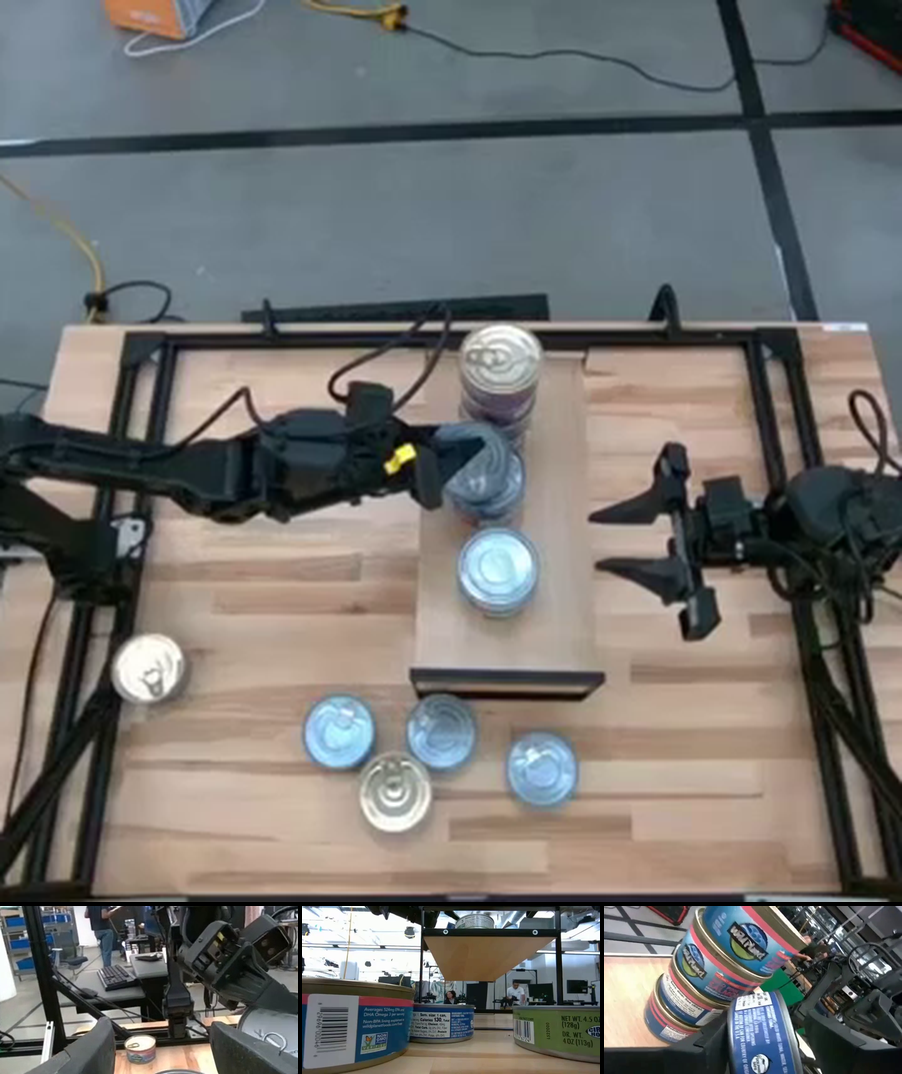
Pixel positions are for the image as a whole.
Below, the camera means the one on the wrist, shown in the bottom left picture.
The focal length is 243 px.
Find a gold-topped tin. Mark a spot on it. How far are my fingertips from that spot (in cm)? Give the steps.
Where the fingertips would meet: pixel (165, 1029), depth ≈ 10.9 cm
Gold-topped tin: pixel (140, 1049), depth ≈ 64.4 cm
Forward = object depth − fingertip depth = 64.4 − 10.9 = 53.5 cm
Right of the fingertips ≈ -1.4 cm
Down from the fingertips ≈ 14.3 cm
Total distance = √(forward² + right² + down²) = √(53.5² + (-1.4)² + 14.3²) = 55.4 cm
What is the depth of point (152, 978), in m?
1.006
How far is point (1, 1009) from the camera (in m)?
3.778
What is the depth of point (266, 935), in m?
0.291
